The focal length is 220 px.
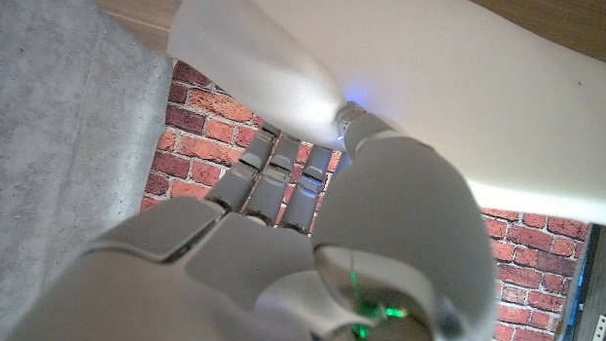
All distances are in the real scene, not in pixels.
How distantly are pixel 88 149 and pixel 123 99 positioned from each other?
157 millimetres

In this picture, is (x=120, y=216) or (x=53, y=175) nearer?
(x=53, y=175)

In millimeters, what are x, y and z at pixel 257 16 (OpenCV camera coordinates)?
(-24, -76, 119)

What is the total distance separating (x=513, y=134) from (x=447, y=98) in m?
0.05

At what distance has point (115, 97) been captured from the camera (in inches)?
23.95

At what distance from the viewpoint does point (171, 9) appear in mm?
445

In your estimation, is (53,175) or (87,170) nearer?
(53,175)

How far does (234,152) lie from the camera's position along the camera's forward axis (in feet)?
2.32

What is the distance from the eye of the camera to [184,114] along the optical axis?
0.69m

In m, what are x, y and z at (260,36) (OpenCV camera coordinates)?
(-0.023, -0.066, 0.119)

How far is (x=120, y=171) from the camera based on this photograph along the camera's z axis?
2.220ft

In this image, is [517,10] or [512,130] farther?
[517,10]

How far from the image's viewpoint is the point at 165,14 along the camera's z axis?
46.7cm

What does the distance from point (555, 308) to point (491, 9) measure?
3.648ft

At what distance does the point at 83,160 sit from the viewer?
0.55m

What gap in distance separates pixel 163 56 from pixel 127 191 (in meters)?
0.42

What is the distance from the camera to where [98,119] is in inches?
22.58
